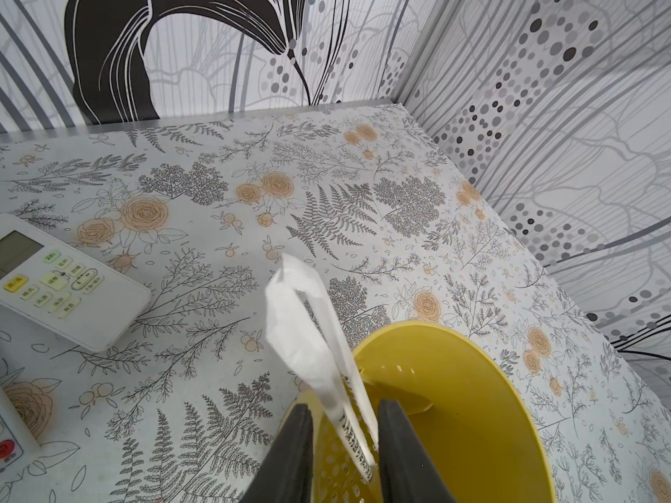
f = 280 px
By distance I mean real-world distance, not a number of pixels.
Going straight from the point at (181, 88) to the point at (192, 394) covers 0.339 m.
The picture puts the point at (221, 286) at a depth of 0.276 m.
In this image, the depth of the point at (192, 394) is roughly 0.226 m.
